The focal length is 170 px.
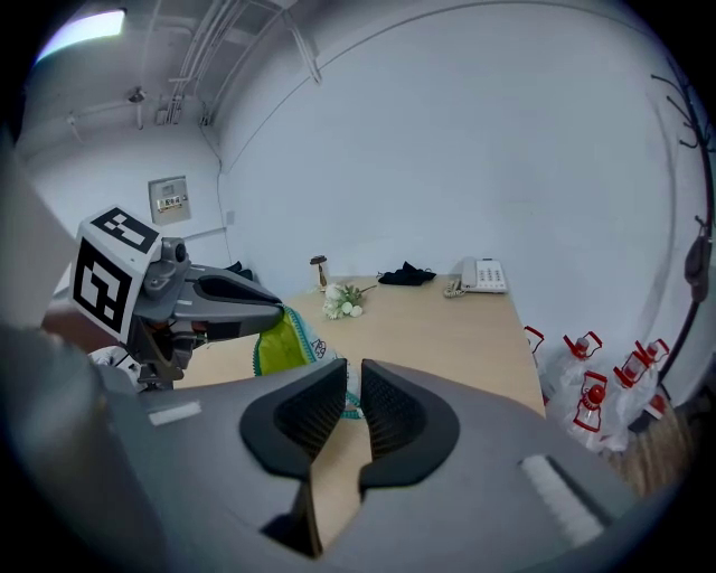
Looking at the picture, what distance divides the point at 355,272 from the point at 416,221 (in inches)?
18.57

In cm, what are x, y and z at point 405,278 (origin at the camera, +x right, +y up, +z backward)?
(21.4, 1.5, -75.8)

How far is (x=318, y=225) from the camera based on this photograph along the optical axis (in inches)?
41.71

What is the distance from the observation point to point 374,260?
3.082 feet

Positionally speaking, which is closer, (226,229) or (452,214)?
(452,214)

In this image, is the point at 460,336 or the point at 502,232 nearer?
the point at 460,336

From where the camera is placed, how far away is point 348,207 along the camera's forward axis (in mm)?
900

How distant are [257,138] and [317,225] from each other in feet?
3.51

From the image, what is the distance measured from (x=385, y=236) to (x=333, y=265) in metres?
0.42

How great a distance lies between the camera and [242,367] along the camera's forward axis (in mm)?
400

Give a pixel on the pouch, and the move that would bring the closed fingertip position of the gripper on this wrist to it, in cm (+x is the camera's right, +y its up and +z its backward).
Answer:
(282, 343), offset (-7.3, -1.2, -5.7)

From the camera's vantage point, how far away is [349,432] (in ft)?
0.71

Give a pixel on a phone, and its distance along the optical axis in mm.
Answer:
[483,275], 548 mm

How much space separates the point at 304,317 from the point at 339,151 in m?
0.88

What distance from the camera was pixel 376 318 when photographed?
0.54m

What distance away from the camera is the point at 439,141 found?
0.55 m

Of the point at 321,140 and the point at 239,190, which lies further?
the point at 239,190

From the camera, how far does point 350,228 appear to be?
37.17 inches

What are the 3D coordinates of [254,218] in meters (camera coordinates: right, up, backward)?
(-1.015, 0.609, -1.445)
